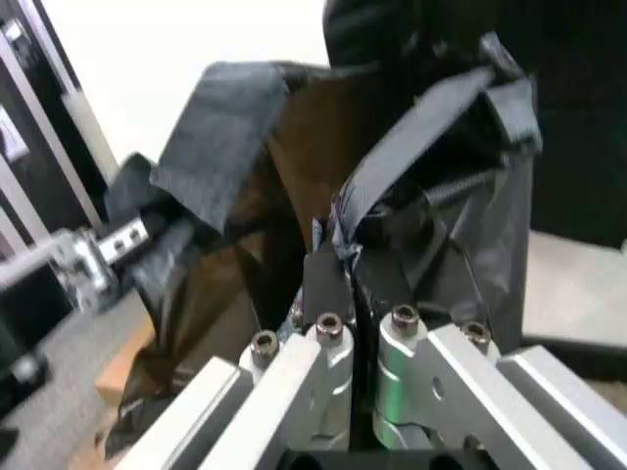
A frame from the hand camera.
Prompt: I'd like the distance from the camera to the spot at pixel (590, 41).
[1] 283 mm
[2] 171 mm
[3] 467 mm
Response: 1

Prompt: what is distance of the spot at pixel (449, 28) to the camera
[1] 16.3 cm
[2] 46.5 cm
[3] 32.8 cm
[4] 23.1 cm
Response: 3

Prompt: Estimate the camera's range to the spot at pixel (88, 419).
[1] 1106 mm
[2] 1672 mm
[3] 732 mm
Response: 3

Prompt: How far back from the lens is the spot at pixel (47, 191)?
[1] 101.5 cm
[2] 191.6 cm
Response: 1

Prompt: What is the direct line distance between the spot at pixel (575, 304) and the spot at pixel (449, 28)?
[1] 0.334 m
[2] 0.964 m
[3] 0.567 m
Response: 1

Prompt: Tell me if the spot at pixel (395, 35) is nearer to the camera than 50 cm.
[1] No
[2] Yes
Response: 2

